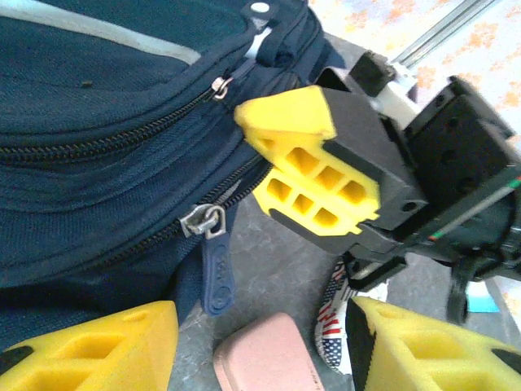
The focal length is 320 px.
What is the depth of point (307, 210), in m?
0.138
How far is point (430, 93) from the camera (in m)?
0.719
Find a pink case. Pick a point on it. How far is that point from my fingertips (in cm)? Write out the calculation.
Where the fingertips would meet: pixel (260, 314), depth ≈ 9.4 cm
Pink case: pixel (265, 362), depth ≈ 23.6 cm
Forward = object depth − fingertip depth = 23.6 − 9.4 = 14.2 cm
Right of the fingertips ≈ 0.6 cm
Down from the fingertips ≈ 8.9 cm
Total distance = √(forward² + right² + down²) = √(14.2² + 0.6² + 8.9²) = 16.8 cm
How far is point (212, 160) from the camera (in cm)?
12.5
